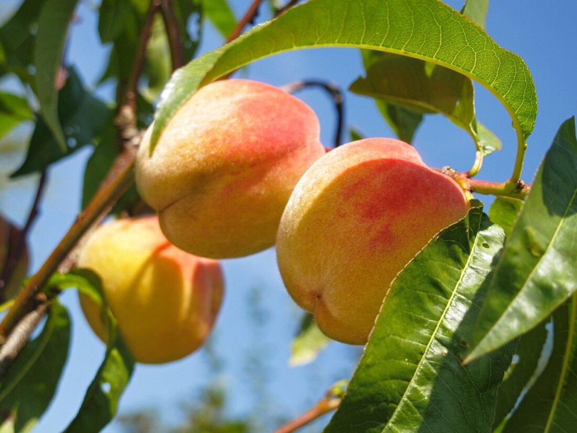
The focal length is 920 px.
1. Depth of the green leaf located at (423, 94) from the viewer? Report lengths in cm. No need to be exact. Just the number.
37
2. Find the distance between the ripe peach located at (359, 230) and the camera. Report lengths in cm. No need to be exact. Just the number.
30
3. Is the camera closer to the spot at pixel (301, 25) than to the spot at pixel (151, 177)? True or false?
True
